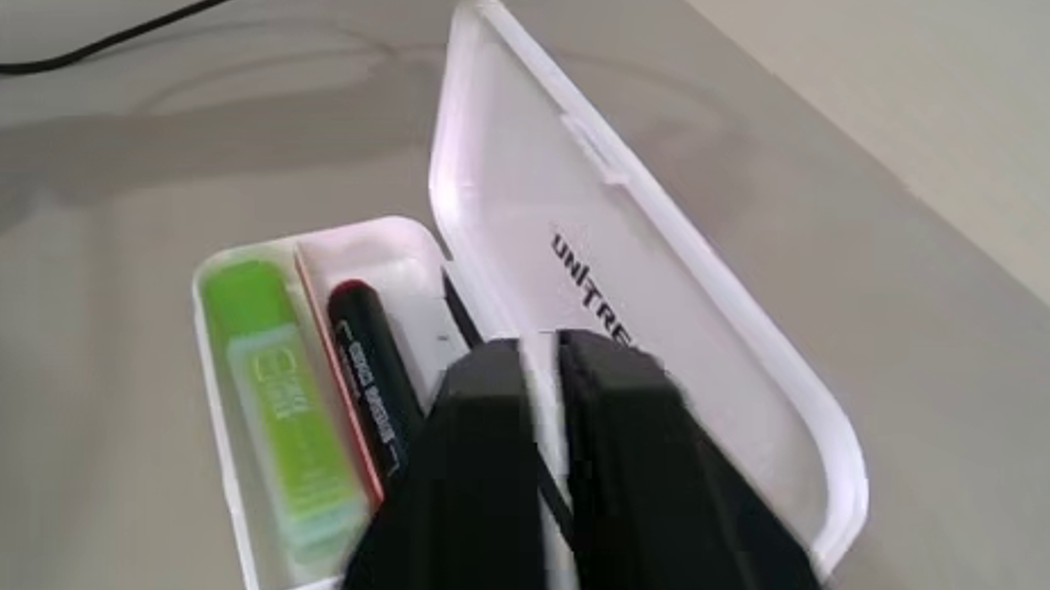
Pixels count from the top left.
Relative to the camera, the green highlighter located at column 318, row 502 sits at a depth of 24.7 centimeters.
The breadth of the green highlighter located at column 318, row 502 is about 2.2 centimeters.
